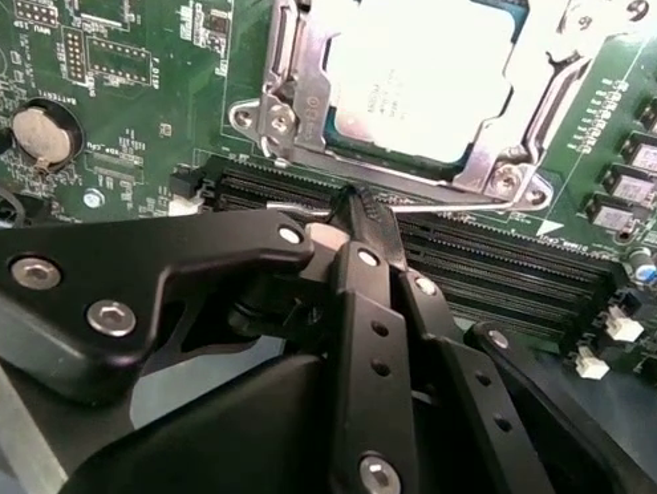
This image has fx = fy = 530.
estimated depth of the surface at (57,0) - 153mm
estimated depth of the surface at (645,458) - 175mm
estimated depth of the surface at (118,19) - 154mm
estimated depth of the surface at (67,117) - 174mm
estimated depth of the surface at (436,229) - 177mm
